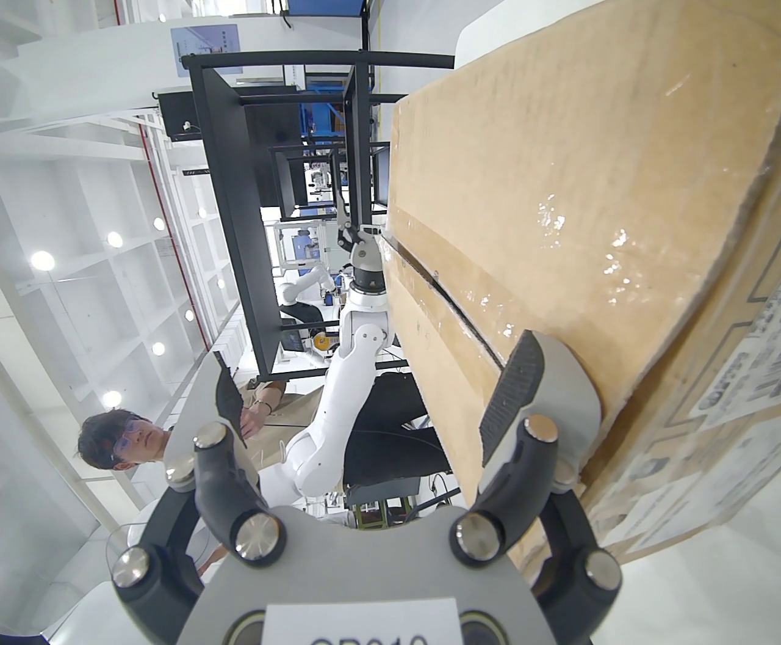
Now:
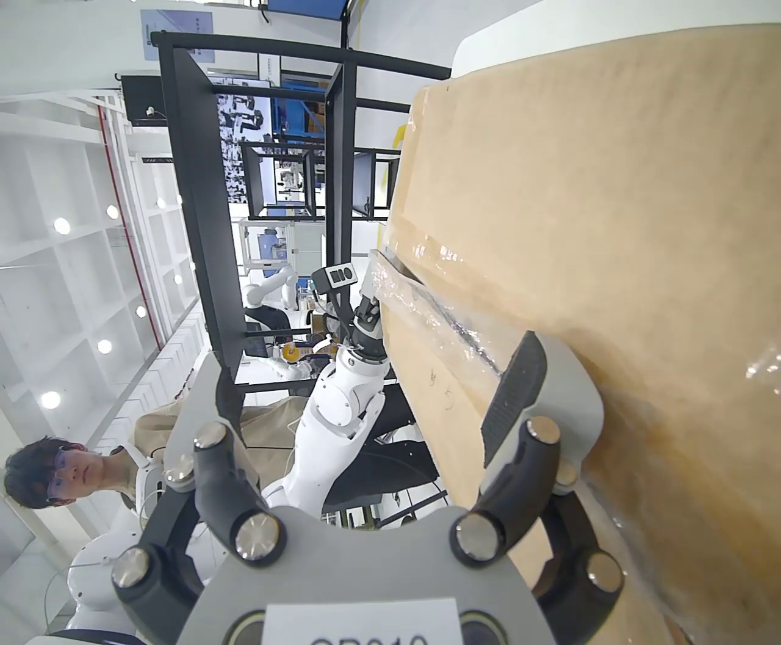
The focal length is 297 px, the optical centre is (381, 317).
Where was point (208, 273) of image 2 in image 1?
[246, 275]
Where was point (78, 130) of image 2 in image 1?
[123, 149]
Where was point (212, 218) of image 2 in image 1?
[247, 223]
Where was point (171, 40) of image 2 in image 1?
[199, 62]
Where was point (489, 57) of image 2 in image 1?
[489, 45]
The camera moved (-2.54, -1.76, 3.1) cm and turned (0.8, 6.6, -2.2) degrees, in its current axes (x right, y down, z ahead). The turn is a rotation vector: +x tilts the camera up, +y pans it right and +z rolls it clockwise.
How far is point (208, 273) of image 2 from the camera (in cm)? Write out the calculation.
Same point in image 1: (246, 275)
Lens distortion: small
Without the rotation = (246, 275) rotated by (-0.8, -6.6, 2.2) degrees = (204, 271)
Shift in x = 204 − 208 = -4 px, too small to triangulate
Depth by eye ≈ 63.9 cm
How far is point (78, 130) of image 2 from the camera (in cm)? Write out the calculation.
Same point in image 1: (123, 149)
Lens distortion: too large to triangulate
Depth by eye ≈ 355.8 cm
